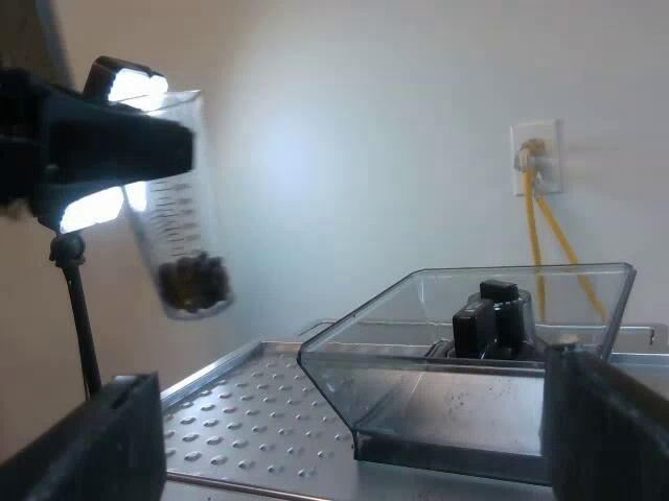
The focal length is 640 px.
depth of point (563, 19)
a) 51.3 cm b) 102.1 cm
b
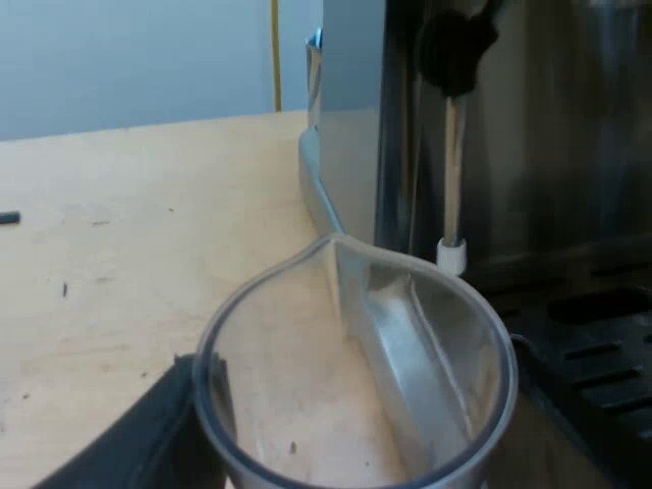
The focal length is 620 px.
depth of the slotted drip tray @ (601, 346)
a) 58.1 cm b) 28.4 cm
b
